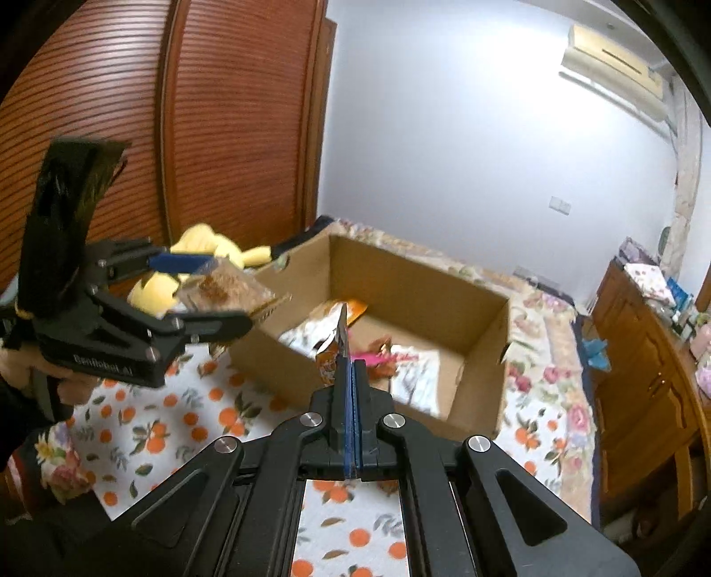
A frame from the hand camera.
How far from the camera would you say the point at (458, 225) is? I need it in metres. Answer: Looks like 1.954 m.
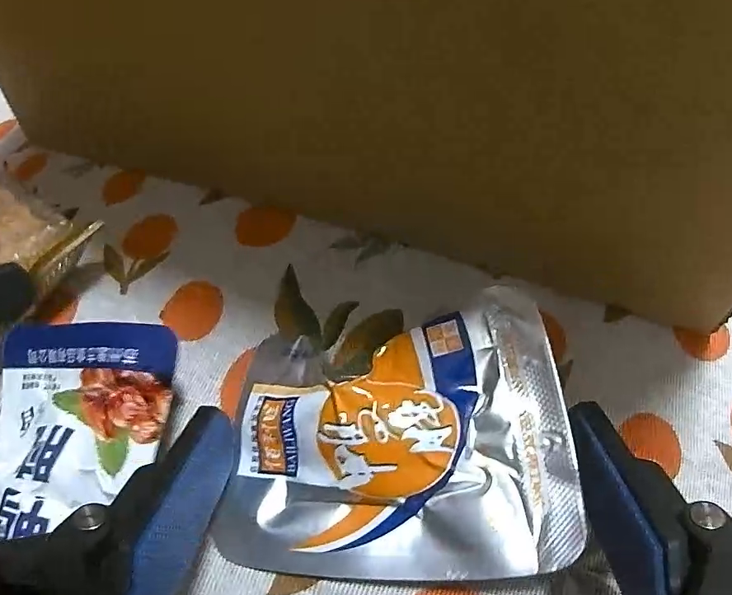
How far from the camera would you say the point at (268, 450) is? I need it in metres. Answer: Looks like 0.113 m.
